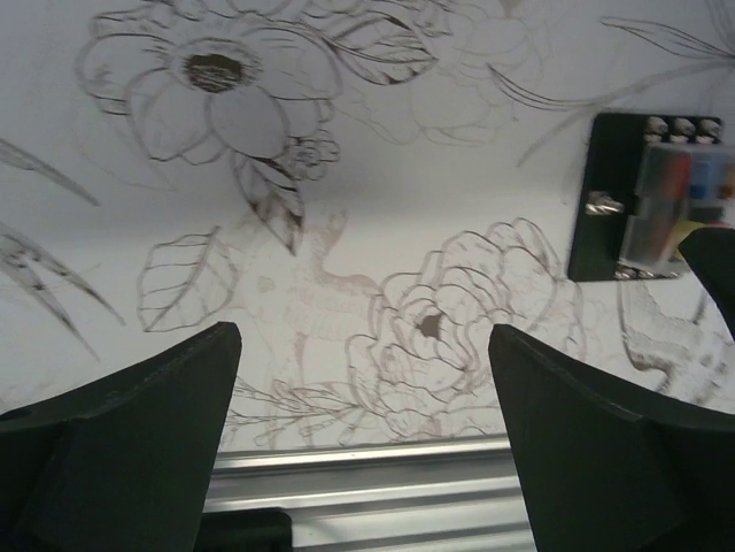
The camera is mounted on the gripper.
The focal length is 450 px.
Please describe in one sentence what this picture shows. Dark gripper fingers appear in front of a pale surface decorated with outlined flowers and leaves, with a black object bearing metal fittings and a clear, colourful section at the right and a silvery metal rail along the bottom.
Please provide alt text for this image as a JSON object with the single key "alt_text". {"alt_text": "Dark gripper fingers over a white floral-patterned surface, with a black object with metal fittings and a translucent, colourful part at the right."}
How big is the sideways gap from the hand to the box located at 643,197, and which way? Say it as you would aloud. right fourteen centimetres
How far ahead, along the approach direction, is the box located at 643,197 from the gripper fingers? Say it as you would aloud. nine centimetres
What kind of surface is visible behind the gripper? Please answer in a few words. A white surface with line-drawn flowers and leaves
